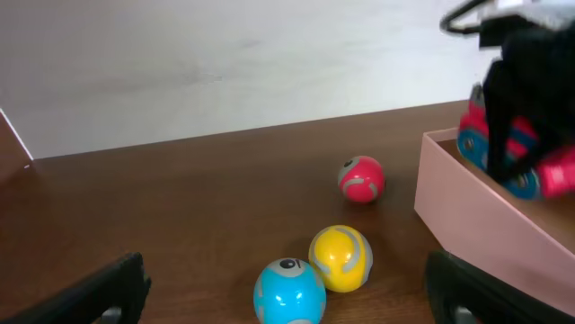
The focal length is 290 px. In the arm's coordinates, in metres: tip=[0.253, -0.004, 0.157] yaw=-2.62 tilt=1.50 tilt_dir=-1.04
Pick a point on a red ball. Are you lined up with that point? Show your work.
Red ball: pixel (362, 178)
Where the gripper would land if lowered straight down: below the image
Offset right in the image ≈ 0.074 m
Offset up in the image ≈ 0.226 m
Image right, in the arm's axes = (cos(yaw), sin(yaw)) = (cos(-2.62), sin(-2.62)) = (-0.867, -0.498)
Image up, in the arm's axes = (-sin(yaw), cos(yaw)) = (0.498, -0.867)
Move = offset right * image right + offset up * image up = 0.074 * (-0.867, -0.498) + 0.226 * (0.498, -0.867) = (0.048, -0.233) m
Target = tip + move = (0.253, -0.004) + (0.048, -0.233) = (0.301, -0.237) m
Length of the move = sqrt(0.048^2 + (-0.233)^2) = 0.238 m
Lined up (within 0.02 m)? 0.238 >= 0.02, so no
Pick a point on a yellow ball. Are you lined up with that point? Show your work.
Yellow ball: pixel (340, 248)
Where the gripper would land if lowered straight down: below the image
Offset right in the image ≈ 0.030 m
Offset up in the image ≈ 0.114 m
Image right, in the arm's axes = (cos(yaw), sin(yaw)) = (cos(-2.62), sin(-2.62)) = (-0.867, -0.498)
Image up, in the arm's axes = (-sin(yaw), cos(yaw)) = (0.498, -0.867)
Move = offset right * image right + offset up * image up = 0.030 * (-0.867, -0.498) + 0.114 * (0.498, -0.867) = (0.031, -0.114) m
Target = tip + move = (0.253, -0.004) + (0.031, -0.114) = (0.284, -0.118) m
Length of the move = sqrt(0.031^2 + (-0.114)^2) = 0.118 m
Lined up (within 0.02 m)? 0.118 >= 0.02, so no
